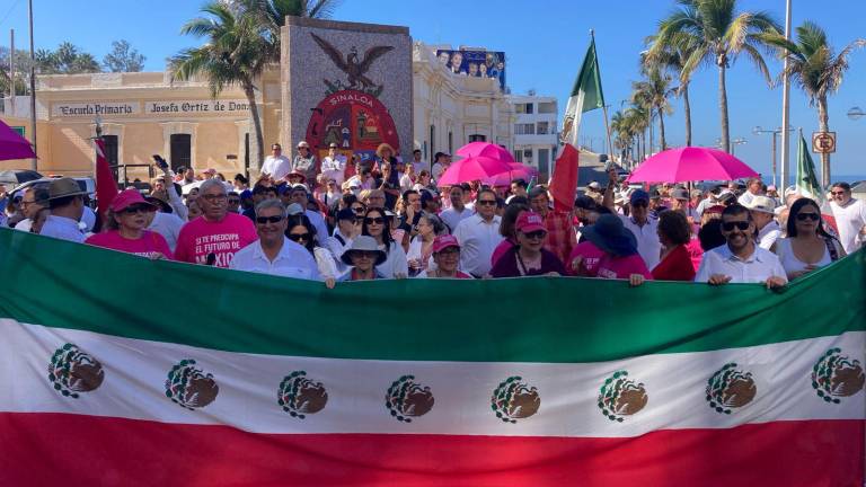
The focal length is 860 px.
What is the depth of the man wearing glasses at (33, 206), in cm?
689.1
